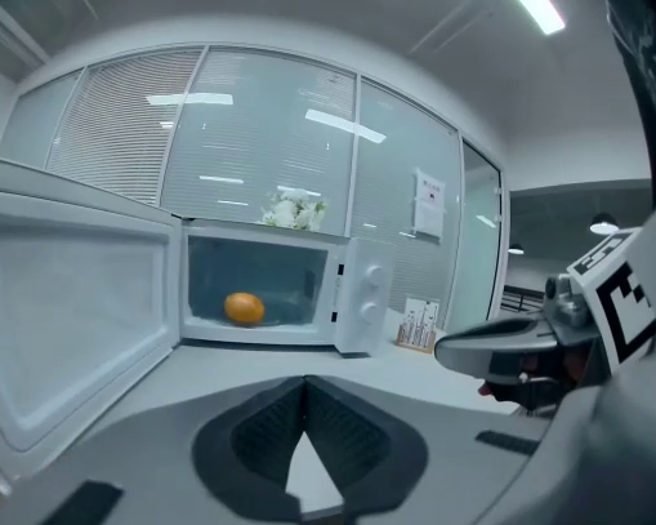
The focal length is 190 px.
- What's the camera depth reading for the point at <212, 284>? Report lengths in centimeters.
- It's roughly 36.2 cm from the lens.
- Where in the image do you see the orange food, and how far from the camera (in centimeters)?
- <244, 307>, 35.2 cm
